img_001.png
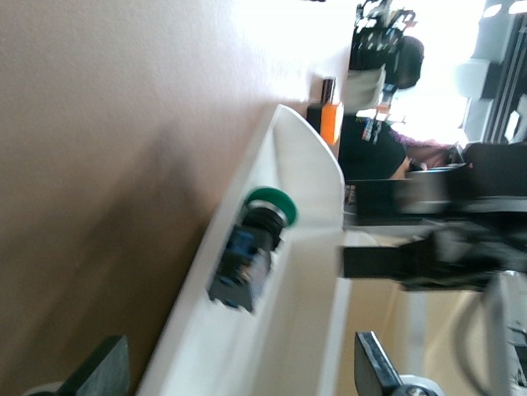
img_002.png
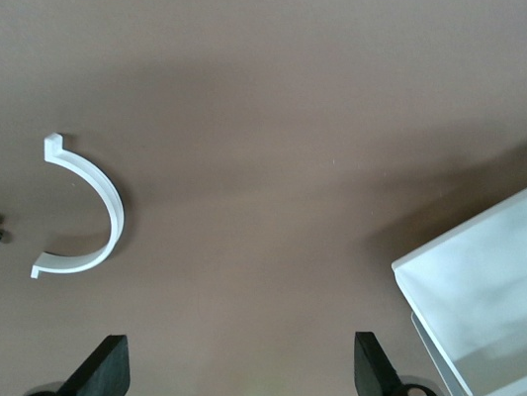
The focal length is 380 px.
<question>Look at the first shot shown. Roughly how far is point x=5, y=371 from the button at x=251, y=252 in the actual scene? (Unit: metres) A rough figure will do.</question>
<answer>Roughly 0.15 meters in a straight line.</answer>
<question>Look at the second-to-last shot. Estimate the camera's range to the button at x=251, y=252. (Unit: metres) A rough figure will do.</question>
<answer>The depth is 0.26 meters.</answer>
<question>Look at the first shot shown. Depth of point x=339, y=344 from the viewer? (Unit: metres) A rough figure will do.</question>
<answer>Roughly 0.33 meters from the viewpoint.</answer>
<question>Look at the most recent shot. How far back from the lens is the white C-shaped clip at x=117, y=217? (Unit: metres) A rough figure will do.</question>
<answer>Estimated at 0.45 meters.</answer>
